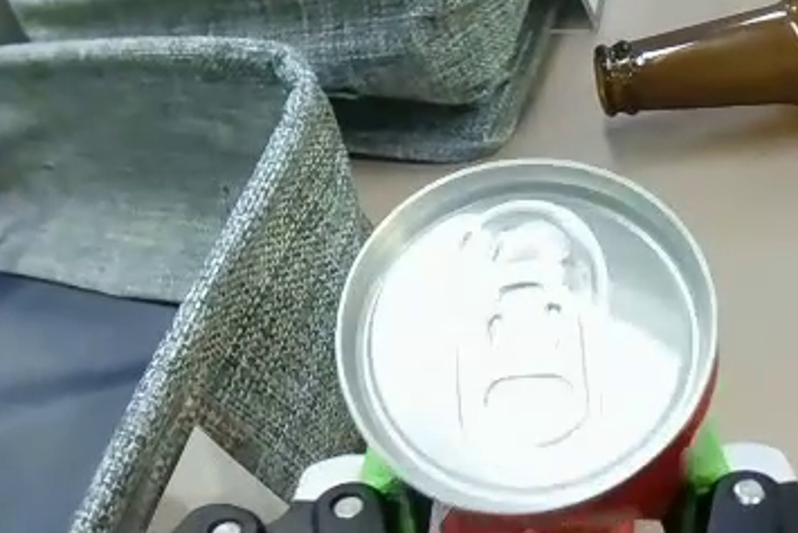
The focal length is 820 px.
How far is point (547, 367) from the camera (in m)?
0.12
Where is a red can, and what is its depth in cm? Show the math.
Pixel: (529, 313)
Edges: (427, 190), (650, 516)
Span in the image = sqrt((650 - 427)^2 + (516 - 190)^2) = 395 px
Physical span ≈ 6.4 cm
Depth = focal length * physical span / span in the image = 820 * 6.4 / 395 = 13.3 cm
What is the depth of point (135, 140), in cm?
26.6
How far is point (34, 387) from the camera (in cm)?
24.8
